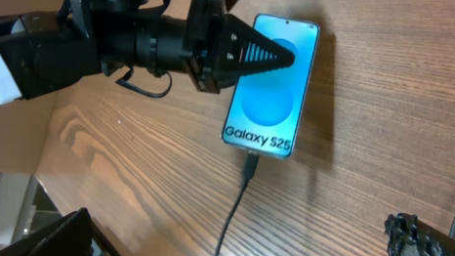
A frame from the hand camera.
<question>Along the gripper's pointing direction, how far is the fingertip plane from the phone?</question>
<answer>20.8 centimeters.</answer>
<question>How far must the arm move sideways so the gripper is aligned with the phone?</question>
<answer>1.8 centimeters right.</answer>
